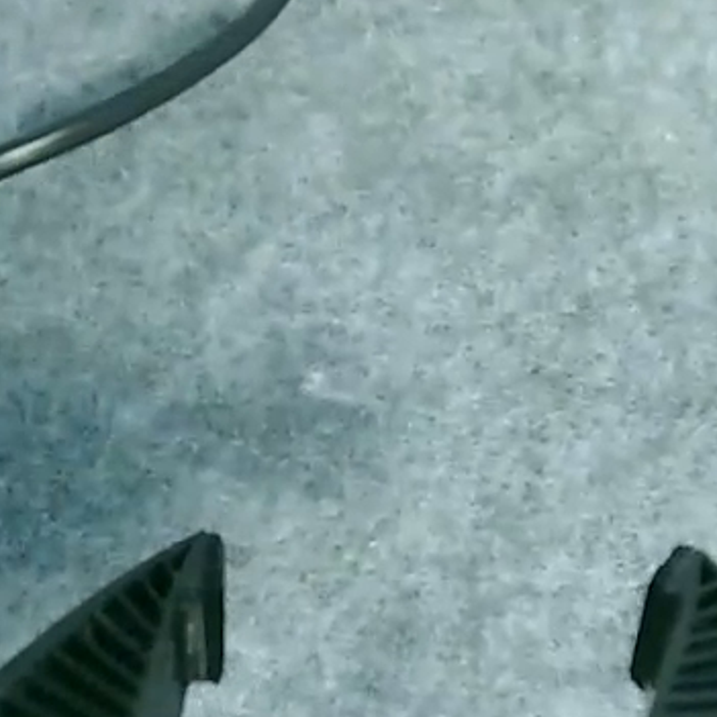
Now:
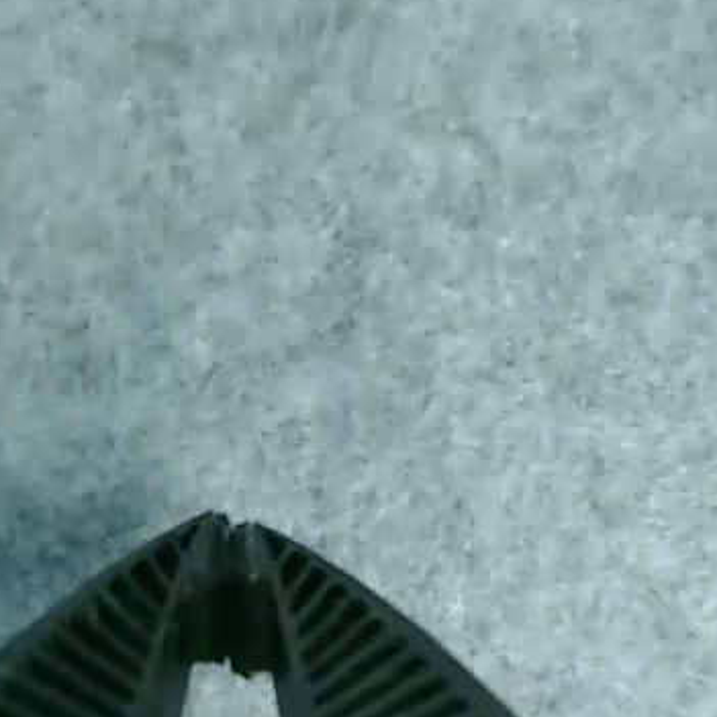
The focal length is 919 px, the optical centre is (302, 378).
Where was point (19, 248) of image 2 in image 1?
[389, 513]
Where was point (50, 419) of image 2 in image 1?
[366, 664]
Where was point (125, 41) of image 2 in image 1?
[524, 370]
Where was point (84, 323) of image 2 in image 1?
[418, 594]
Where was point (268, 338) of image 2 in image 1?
[558, 658]
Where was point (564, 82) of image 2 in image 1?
out of view
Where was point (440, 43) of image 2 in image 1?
out of view
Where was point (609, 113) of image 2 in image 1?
out of view
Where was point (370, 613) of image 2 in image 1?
on the gripper
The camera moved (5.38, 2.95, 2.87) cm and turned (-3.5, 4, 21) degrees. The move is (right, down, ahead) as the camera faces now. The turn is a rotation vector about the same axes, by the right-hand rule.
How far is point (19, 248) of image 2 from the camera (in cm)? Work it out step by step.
In image 1: (389, 513)
Lens distortion: small
With the camera's turn undone = (389, 513) rotated by (3.5, -4, -21) degrees = (358, 429)
Shift in x = 358 - 19 = 339 px
Pixels from centre = 358 - 302 = 56 px
Depth = (focal length * move right - pixels from centre * move ahead) / shift = (919 * 5.38 - 56 * 2.87) / 339 = (4944.22 - 160.72) / 339 = 4783.5 / 339 = 14.1 cm
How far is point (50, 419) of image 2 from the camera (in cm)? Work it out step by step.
In image 1: (366, 664)
Lens distortion: small
With the camera's turn undone = (366, 664) rotated by (3.5, -4, -21) degrees = (389, 574)
Shift in x = 389 - 50 = 339 px
Pixels from centre = 389 - 302 = 87 px
Depth = (focal length * move right - pixels from centre * move ahead) / shift = (919 * 5.38 - 87 * 2.87) / 339 = (4944.22 - 249.69) / 339 = 4694.53 / 339 = 13.8 cm
